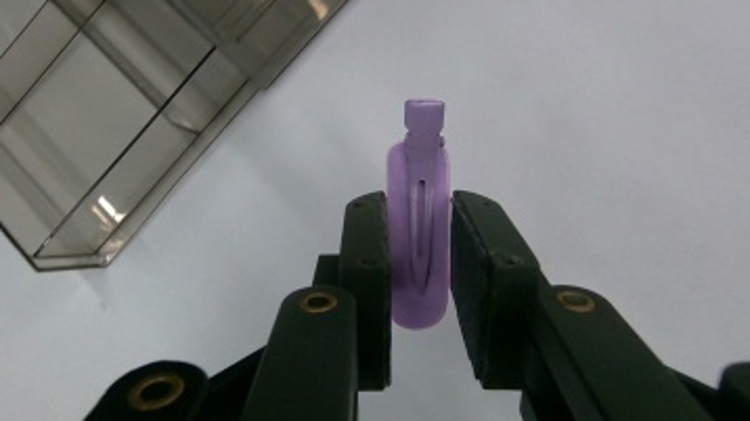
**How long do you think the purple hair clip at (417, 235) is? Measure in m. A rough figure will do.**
Roughly 0.05 m

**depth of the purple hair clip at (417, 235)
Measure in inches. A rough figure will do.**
Roughly 4 in

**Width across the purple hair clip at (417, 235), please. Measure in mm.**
Roughly 13 mm

